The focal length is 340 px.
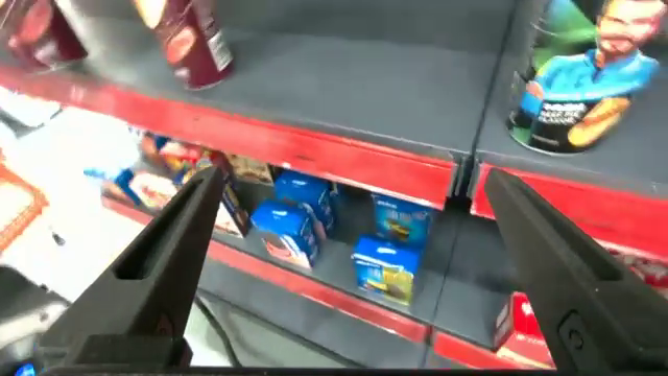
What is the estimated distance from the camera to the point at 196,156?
0.77 m

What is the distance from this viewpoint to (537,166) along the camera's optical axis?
249mm

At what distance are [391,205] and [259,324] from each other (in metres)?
0.71

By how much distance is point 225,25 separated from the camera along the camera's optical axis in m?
0.45

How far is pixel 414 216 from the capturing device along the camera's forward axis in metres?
0.58

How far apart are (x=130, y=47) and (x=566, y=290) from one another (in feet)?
1.76

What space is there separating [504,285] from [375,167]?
447 millimetres

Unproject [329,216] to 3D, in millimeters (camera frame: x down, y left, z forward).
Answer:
(59, 8, 669)

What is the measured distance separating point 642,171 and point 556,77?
91 mm

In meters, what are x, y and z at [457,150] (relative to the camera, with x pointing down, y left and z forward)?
(-0.027, -0.096, 0.264)

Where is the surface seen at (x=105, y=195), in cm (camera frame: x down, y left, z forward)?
(2.4, 57.1, 85.3)

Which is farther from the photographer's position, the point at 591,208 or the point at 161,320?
the point at 591,208

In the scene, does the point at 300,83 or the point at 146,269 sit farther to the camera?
the point at 300,83

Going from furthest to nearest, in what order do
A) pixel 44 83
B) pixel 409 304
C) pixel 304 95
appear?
pixel 409 304 > pixel 44 83 > pixel 304 95

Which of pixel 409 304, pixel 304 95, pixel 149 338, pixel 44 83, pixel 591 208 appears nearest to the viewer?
pixel 149 338

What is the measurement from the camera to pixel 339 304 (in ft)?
2.15

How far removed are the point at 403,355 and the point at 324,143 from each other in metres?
0.80

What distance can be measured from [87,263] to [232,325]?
2.587 feet

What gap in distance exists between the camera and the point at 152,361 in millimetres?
60

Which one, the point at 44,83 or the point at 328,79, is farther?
the point at 44,83

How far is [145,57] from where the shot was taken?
0.43 meters

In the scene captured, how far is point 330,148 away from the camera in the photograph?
1.000ft

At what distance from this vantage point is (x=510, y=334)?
462 mm
